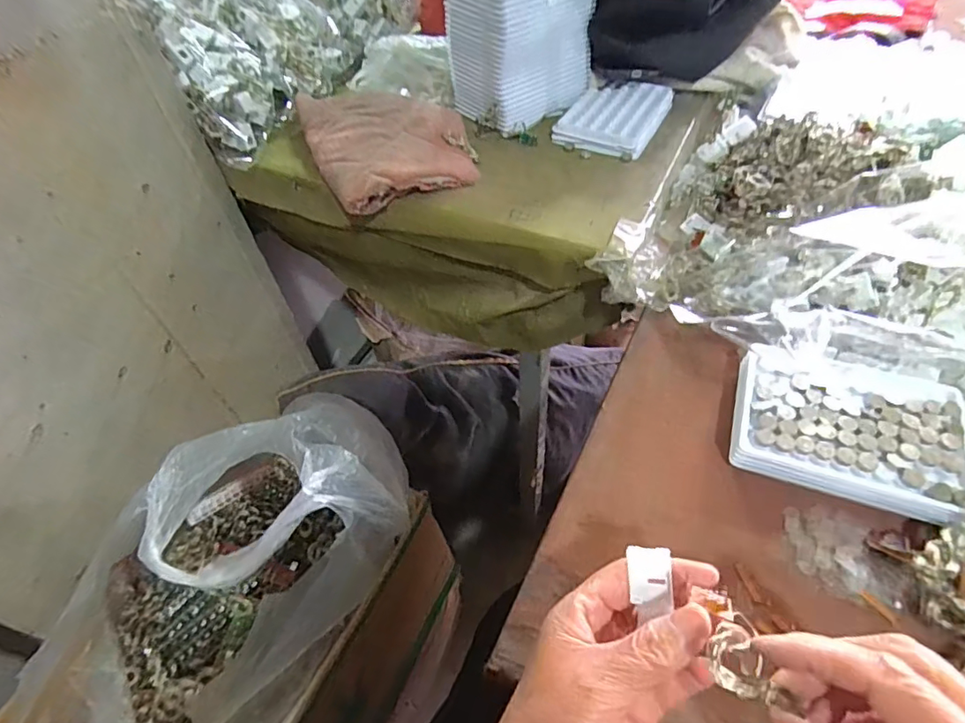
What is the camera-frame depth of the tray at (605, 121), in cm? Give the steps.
Edges: (553, 124), (661, 124)
Actual span parallel to the image plane ≈ 11.5 cm
Apparent span = 661 - 553 = 108 px
Focal length ≈ 540 px
Distance from the camera = focal length * actual span / apparent span = 540 * 11.5 / 108 = 57.5 cm
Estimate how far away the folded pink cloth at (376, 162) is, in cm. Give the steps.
Edges: (311, 155), (476, 155)
Actual span parallel to the image plane ≈ 17.1 cm
Apparent span = 476 - 311 = 165 px
Distance from the camera = focal length * actual span / apparent span = 540 * 17.1 / 165 = 56.0 cm
